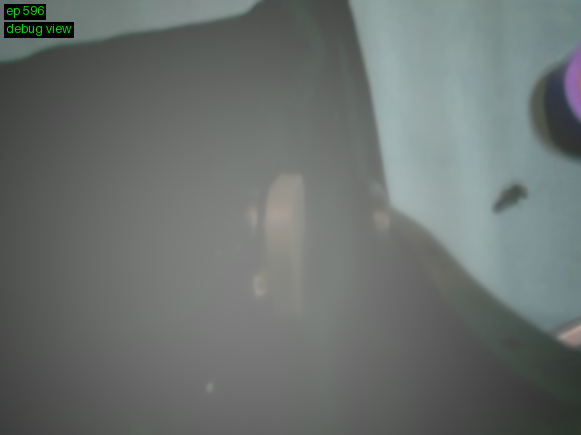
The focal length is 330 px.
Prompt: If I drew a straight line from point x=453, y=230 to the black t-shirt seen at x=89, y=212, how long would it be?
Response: 6.9 inches

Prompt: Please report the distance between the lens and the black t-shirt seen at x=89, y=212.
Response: 6.4 inches

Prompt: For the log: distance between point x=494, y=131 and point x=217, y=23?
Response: 6.2 inches

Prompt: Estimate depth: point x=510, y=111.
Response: 6.4 inches

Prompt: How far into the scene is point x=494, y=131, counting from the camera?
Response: 6.4 inches

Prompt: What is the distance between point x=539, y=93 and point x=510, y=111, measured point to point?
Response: 0.7 inches

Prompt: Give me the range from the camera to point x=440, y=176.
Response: 6.4 inches

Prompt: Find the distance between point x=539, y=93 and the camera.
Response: 6.3 inches

